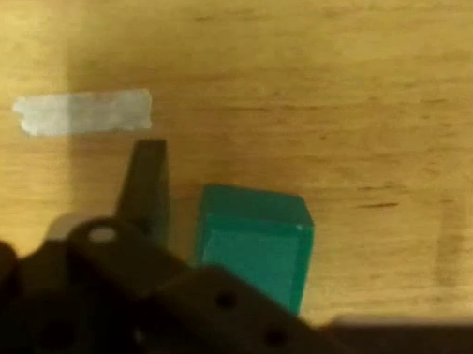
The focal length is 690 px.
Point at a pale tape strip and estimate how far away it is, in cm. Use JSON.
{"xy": [85, 113], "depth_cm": 21.0}
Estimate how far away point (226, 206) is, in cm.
20.2
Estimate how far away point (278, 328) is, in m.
0.09
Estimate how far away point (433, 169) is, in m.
0.22
